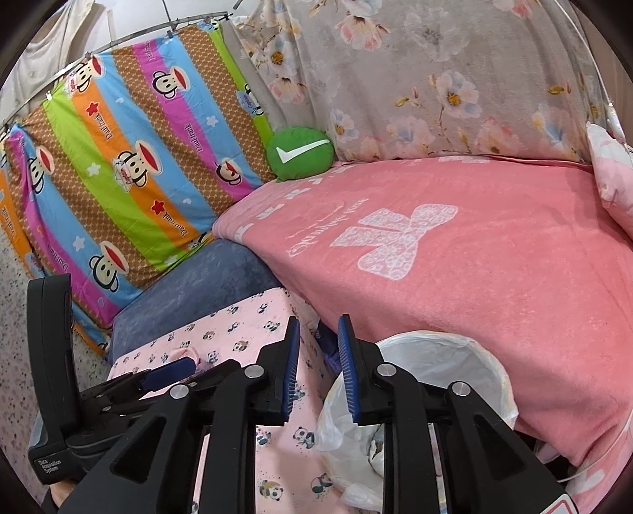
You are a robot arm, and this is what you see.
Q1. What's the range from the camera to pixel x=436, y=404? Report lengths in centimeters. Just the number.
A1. 6.4

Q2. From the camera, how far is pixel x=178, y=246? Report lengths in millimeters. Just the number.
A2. 1011

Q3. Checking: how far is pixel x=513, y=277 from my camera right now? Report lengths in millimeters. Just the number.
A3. 287

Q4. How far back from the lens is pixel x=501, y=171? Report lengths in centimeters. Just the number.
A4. 53.0

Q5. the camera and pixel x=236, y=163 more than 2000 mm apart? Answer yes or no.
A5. no

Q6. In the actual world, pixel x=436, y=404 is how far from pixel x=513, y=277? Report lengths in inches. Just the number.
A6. 13.5

